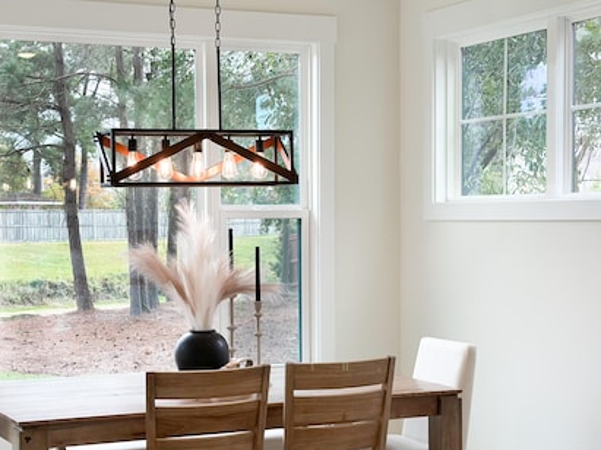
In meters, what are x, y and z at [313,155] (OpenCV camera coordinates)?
(0.07, -0.35, 6.05)

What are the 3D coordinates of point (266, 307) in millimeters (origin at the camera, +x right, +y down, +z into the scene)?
(-170, 418, 6011)

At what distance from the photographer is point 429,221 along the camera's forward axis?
5984 millimetres

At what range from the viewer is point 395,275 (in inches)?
245

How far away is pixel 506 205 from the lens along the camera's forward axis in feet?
17.6

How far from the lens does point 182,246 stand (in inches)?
183

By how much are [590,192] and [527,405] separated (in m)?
1.00

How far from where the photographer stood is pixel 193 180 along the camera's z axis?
421 centimetres

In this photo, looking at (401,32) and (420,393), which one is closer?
(420,393)

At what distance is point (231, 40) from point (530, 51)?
1.44 meters

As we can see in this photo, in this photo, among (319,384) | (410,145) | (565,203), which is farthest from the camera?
(410,145)

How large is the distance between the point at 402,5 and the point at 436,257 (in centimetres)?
133

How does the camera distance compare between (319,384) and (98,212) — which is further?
(98,212)

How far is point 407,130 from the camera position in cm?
616

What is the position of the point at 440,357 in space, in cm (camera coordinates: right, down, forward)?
(57, 54, 484)

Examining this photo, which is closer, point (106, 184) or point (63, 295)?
point (106, 184)

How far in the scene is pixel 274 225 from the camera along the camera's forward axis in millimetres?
6035

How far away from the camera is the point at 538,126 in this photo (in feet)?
17.4

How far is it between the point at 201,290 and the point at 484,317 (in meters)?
1.62

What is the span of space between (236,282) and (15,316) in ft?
4.64

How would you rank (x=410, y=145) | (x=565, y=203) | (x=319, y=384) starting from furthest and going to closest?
1. (x=410, y=145)
2. (x=565, y=203)
3. (x=319, y=384)

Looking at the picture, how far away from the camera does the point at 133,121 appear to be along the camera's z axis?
5729mm

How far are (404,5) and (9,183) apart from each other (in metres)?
2.21
